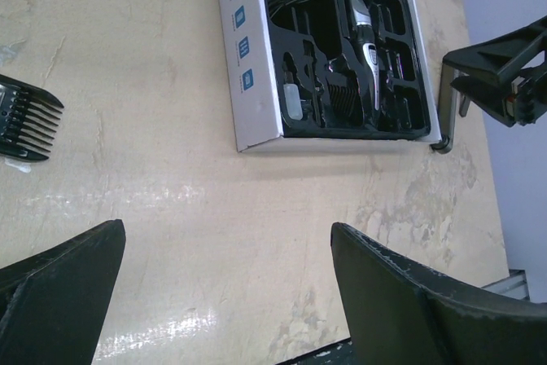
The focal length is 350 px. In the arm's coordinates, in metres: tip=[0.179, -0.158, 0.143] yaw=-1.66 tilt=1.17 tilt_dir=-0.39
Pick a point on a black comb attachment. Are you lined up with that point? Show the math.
Black comb attachment: pixel (15, 112)
Spot straight below the gripper: (128, 240)
Offset right in the image ≈ -0.082 m
Offset up in the image ≈ 0.078 m
Image right, in the arm's axes = (cos(yaw), sin(yaw)) = (cos(-1.66), sin(-1.66)) = (-0.089, -0.996)
Image up, in the arm's axes = (-sin(yaw), cos(yaw)) = (0.996, -0.089)
Move = offset right * image right + offset up * image up = -0.082 * (-0.089, -0.996) + 0.078 * (0.996, -0.089) = (0.085, 0.075) m
Goal = tip + move = (0.179, -0.158) + (0.085, 0.075) = (0.264, -0.083) m
Distance to move = sqrt(0.085^2 + 0.075^2) = 0.113 m
Lined up (within 0.02 m)? 0.113 >= 0.02, so no
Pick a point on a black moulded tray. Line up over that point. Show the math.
Black moulded tray: pixel (307, 18)
Spot straight below the gripper: (128, 240)
Offset right in the image ≈ 0.161 m
Offset up in the image ≈ 0.235 m
Image right, in the arm's axes = (cos(yaw), sin(yaw)) = (cos(-1.66), sin(-1.66)) = (-0.089, -0.996)
Image up, in the arm's axes = (-sin(yaw), cos(yaw)) = (0.996, -0.089)
Move = offset right * image right + offset up * image up = 0.161 * (-0.089, -0.996) + 0.235 * (0.996, -0.089) = (0.220, -0.181) m
Goal = tip + move = (0.179, -0.158) + (0.220, -0.181) = (0.399, -0.339) m
Distance to move = sqrt(0.220^2 + (-0.181)^2) = 0.285 m
Lined up before the move (within 0.02 m)? 0.285 >= 0.02, so no
